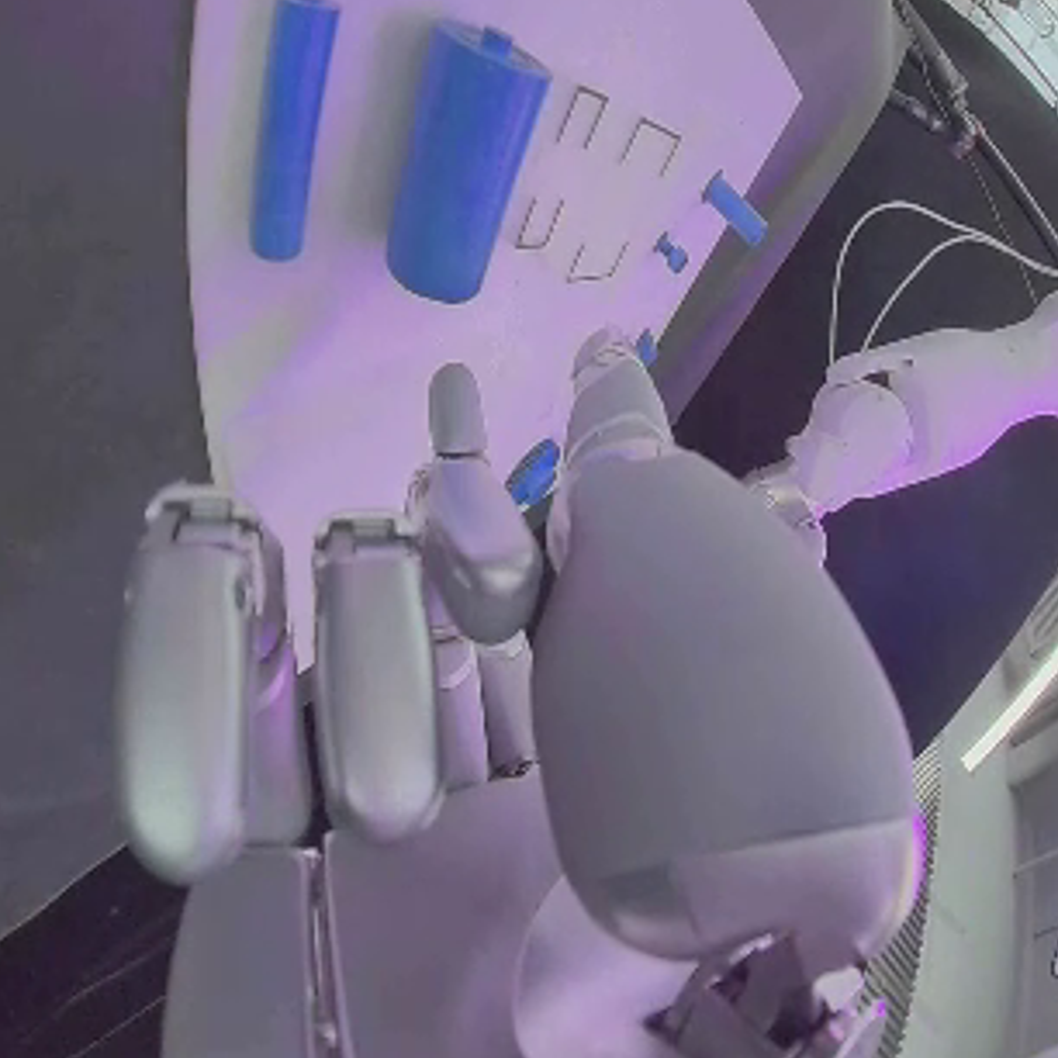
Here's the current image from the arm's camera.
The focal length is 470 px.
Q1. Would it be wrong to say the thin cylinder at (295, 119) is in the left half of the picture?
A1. no

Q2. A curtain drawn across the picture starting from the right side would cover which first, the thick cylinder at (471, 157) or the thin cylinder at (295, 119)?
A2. the thick cylinder

